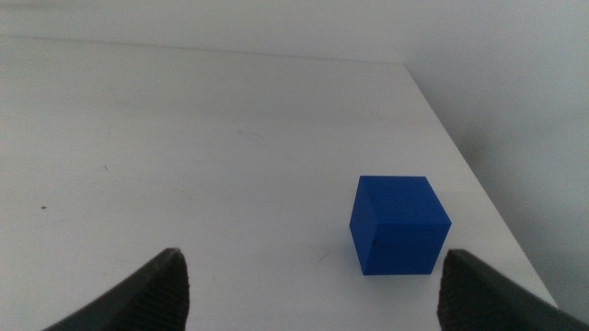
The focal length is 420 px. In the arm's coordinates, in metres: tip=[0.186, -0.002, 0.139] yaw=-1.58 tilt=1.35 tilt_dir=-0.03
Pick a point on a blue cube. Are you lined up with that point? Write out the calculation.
Blue cube: pixel (399, 223)
Where the gripper would land if lowered vertically: below the picture
Gap right in the picture ≈ 0.068 m
Gap up in the picture ≈ 0.125 m
Picture right, in the arm's axes = (cos(yaw), sin(yaw)) = (cos(-1.58), sin(-1.58)) = (-0.009, -1.000)
Picture up, in the arm's axes = (-sin(yaw), cos(yaw)) = (1.000, -0.009)
Move = gap right × picture right + gap up × picture up = 0.068 × (-0.009, -1.000) + 0.125 × (1.000, -0.009) = (0.124, -0.069) m
Goal = tip + move = (0.186, -0.002) + (0.124, -0.069) = (0.310, -0.071) m
Length of the move = √(0.124² + (-0.069)²) = 0.142 m
Lined up (within 0.02 m)? 0.142 ≥ 0.02, so no
